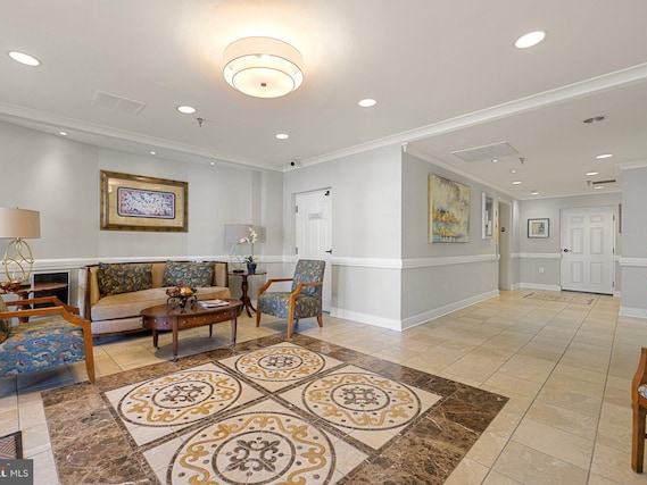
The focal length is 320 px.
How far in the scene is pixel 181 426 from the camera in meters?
2.02

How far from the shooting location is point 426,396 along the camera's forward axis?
2.47 meters

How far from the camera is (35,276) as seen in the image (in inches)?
151

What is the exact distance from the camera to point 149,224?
16.0ft

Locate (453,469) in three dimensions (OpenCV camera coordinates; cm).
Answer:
(68, 120, 170)

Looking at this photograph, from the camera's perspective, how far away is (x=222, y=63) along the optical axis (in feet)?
8.13

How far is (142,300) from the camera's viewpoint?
390cm

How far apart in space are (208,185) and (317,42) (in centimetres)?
383

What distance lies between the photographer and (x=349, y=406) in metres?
2.30

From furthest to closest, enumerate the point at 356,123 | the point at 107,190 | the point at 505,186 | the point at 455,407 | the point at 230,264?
the point at 505,186 > the point at 230,264 > the point at 107,190 > the point at 356,123 > the point at 455,407

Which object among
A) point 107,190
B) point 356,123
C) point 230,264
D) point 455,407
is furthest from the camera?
point 230,264

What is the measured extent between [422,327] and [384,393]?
2.16 m

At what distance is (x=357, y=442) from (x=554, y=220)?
8.68m

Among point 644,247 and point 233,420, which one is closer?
point 233,420

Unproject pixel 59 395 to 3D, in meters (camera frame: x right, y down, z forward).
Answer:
(-2.03, 1.18, 2.42)

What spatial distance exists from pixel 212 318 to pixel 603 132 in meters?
4.91

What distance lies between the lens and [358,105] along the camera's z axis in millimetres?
3254

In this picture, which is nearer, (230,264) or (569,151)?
(569,151)

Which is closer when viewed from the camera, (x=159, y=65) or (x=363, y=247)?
(x=159, y=65)

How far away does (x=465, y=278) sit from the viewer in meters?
5.89

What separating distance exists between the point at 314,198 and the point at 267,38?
3478 millimetres

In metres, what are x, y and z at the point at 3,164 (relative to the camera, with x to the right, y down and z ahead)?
(-3.66, -0.90, 3.59)

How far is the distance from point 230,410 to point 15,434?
1.27 m
